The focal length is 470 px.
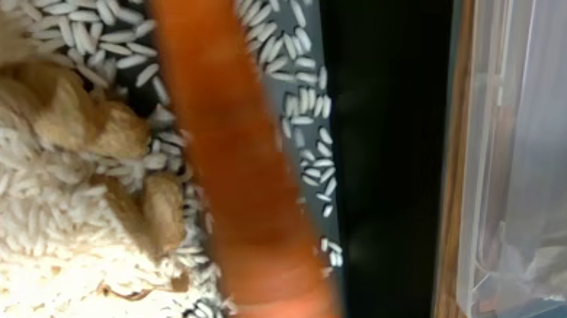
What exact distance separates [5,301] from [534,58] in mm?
165

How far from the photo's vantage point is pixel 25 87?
100 millimetres

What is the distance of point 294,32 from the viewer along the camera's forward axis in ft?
0.385

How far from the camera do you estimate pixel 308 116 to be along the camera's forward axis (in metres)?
0.131

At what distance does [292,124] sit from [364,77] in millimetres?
24

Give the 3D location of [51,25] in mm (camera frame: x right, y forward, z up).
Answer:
(-48, 98, 27)

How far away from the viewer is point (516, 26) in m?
0.137

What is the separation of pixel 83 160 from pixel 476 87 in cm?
11.2

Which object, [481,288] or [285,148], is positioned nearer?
[285,148]

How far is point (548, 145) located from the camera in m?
0.164

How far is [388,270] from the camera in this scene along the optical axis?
0.462ft

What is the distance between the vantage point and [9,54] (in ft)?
0.317

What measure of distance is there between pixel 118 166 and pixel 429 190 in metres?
0.075

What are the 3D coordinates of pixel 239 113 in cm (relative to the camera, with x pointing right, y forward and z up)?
(-1.0, 11.1, 1.0)

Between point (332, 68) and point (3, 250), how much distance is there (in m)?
0.093

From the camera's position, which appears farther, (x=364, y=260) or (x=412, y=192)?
(x=364, y=260)

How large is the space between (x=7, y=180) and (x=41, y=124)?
1.6 cm

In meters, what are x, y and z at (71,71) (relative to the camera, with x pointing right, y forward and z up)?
(-0.046, 0.104, 0.019)

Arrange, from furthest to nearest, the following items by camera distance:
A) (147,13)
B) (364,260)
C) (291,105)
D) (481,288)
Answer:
(481,288)
(364,260)
(291,105)
(147,13)

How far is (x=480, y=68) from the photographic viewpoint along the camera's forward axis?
5.54 inches

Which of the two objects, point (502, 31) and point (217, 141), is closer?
point (217, 141)

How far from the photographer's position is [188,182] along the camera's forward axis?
127 millimetres

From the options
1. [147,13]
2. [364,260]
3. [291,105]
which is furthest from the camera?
[364,260]
